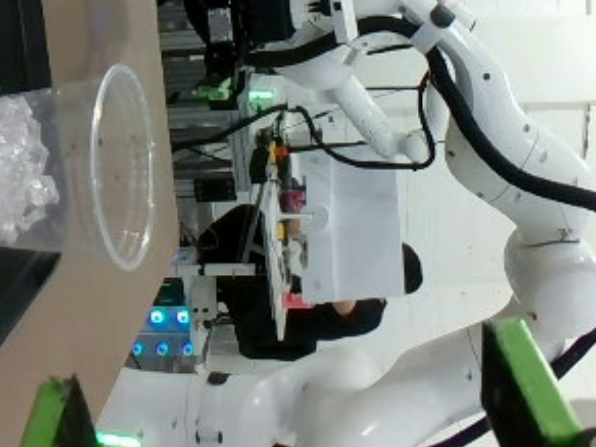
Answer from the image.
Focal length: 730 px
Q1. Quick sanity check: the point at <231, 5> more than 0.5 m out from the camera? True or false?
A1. true

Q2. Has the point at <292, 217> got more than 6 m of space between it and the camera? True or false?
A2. false

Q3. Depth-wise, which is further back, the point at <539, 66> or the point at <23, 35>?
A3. the point at <539, 66>

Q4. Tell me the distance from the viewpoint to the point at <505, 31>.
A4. 3.85 m

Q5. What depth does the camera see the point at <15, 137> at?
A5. 0.29 m

